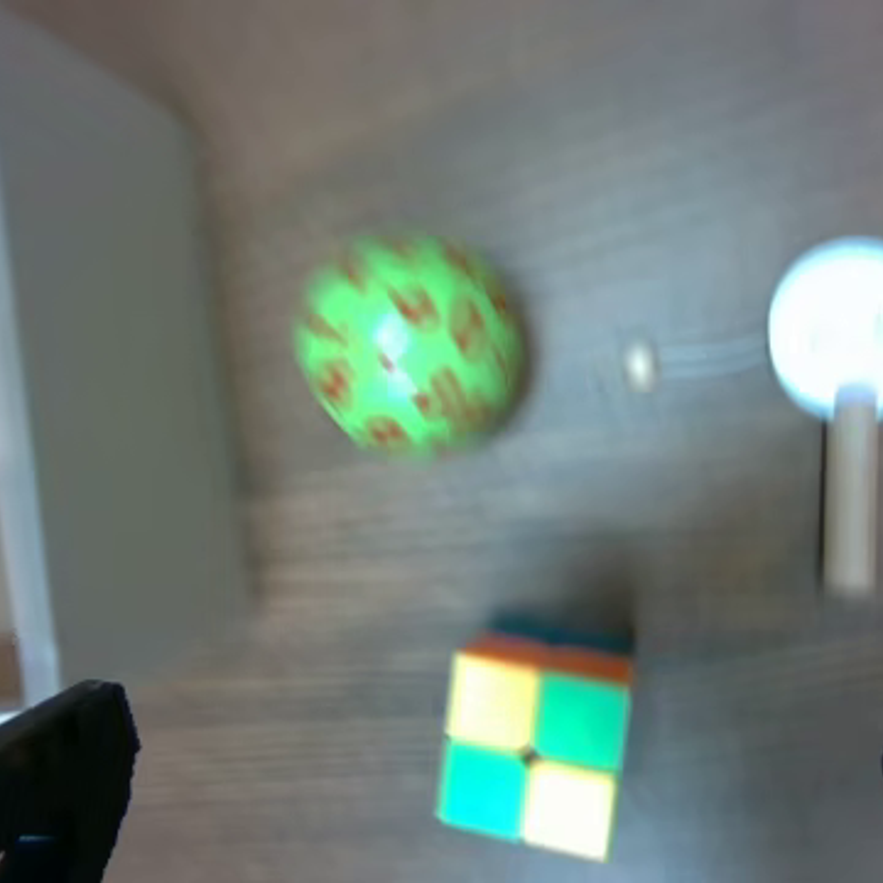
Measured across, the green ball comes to 65 millimeters.
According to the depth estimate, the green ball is 210 millimeters from the camera.
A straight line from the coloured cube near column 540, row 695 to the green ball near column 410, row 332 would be 105 millimeters long.
